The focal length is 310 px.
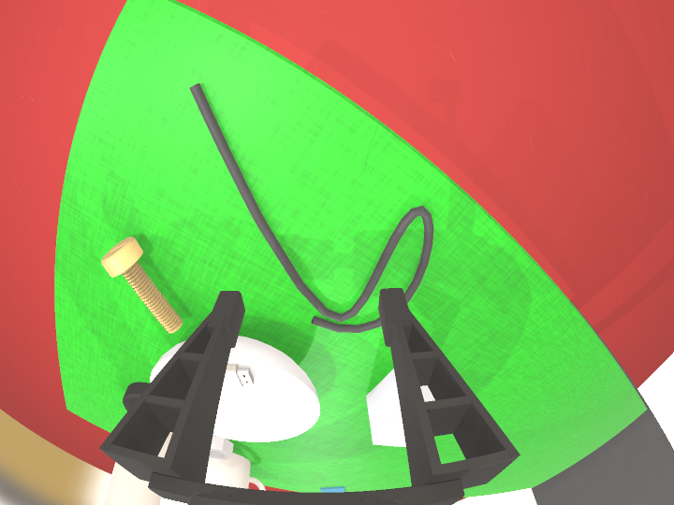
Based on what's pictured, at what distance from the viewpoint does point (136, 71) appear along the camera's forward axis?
0.441ft

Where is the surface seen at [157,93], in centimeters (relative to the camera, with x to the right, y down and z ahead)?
(-10.4, -9.2, 14.4)

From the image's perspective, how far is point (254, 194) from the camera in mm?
182

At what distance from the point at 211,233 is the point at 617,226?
162.6 centimetres

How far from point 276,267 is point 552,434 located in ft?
2.264

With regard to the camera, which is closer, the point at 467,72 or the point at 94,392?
the point at 94,392

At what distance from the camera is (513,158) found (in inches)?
34.31

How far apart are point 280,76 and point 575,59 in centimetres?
112.3

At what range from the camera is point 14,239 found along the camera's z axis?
88.4cm

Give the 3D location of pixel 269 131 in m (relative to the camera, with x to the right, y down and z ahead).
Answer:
(-0.038, -0.068, 0.163)

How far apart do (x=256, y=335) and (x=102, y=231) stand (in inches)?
5.86

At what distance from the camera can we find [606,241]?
3.523 ft

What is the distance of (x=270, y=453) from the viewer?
1.236ft

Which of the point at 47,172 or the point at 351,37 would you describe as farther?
the point at 47,172

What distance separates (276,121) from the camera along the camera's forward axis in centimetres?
16.0

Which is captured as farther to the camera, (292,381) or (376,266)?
(292,381)

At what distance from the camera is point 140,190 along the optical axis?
17.3 centimetres
